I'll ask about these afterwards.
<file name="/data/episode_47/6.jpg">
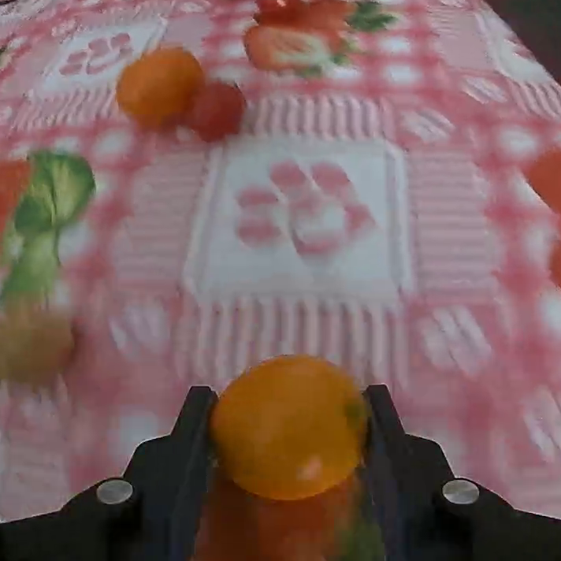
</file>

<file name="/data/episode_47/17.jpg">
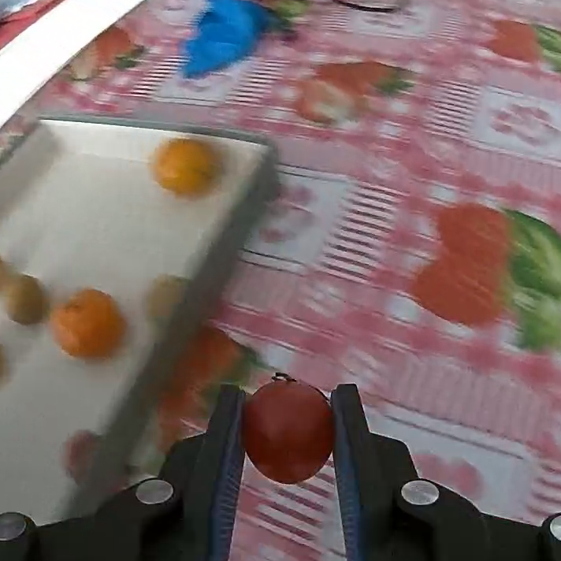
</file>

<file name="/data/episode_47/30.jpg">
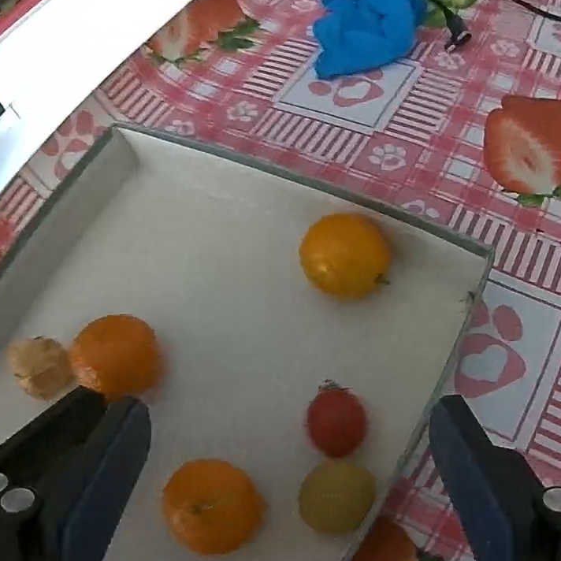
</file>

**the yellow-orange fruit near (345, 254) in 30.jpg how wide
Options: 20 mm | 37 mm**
37 mm

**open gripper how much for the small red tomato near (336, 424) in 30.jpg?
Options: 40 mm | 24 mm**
24 mm

